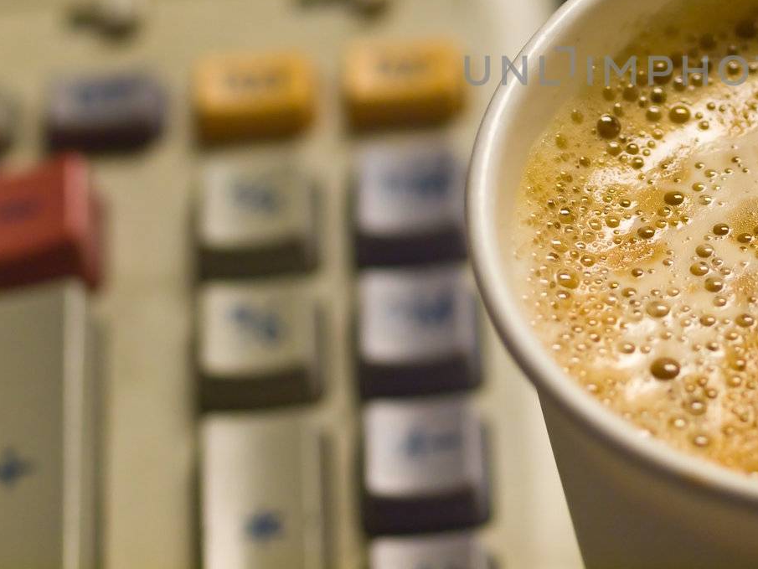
Q: Pick the farther one: the white calculator key at (258,344) or point (694,134).
A: Of the white calculator key at (258,344) and point (694,134), the one with the larger depth is the white calculator key at (258,344).
Q: Point (731,190) closer than the calculator key at (423,468)? Yes or no?
A: yes
Q: Estimate the camera's range to the orange calculator button at (403,81). A rough figure will do.
A: The camera depth at the orange calculator button at (403,81) is 0.28 m.
